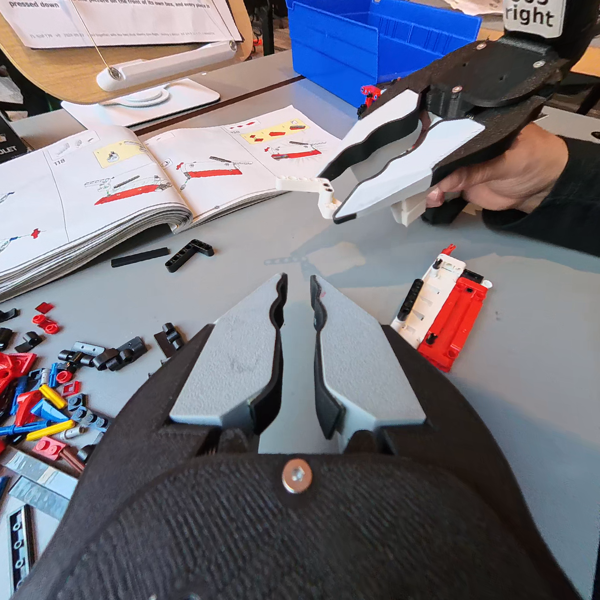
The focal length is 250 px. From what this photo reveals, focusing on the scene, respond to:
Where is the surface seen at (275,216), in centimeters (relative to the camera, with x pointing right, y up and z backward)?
(-2.6, 9.0, -27.1)

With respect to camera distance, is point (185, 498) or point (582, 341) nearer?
point (185, 498)

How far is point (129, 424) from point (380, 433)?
6.2 cm

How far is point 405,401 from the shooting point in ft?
0.223

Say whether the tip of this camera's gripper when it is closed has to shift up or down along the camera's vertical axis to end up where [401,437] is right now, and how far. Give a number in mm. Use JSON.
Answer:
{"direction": "down", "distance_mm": 48}

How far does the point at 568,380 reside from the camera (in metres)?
0.176

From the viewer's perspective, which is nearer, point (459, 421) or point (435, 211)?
point (459, 421)

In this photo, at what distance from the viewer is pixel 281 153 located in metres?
0.345

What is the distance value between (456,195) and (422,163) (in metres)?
0.106

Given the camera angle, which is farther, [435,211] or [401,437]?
[435,211]

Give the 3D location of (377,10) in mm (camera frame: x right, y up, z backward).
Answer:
(164, 609, -530)

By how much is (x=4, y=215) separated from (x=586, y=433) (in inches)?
19.43

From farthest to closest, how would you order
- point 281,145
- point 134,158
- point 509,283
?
point 281,145 → point 134,158 → point 509,283

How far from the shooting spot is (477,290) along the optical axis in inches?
8.21

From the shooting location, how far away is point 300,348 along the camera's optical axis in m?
0.186

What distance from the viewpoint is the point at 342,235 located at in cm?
25.7

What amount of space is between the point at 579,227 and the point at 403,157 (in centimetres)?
19.8

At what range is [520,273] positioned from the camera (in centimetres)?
23.2

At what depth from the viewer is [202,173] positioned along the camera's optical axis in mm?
294

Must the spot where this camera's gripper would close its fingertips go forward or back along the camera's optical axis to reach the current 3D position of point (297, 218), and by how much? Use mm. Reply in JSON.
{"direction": "forward", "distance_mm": 118}

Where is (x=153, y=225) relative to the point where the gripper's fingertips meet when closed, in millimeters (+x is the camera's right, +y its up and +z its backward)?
(-136, 55, -82)

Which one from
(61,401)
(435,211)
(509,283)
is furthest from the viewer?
(435,211)

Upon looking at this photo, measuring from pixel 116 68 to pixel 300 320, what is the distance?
1.203 feet

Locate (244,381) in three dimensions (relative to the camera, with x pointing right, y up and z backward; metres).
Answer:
(-0.016, -0.024, -0.073)

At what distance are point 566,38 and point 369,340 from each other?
0.729 ft

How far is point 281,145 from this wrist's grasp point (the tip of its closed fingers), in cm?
29.2

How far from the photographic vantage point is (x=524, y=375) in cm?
17.8
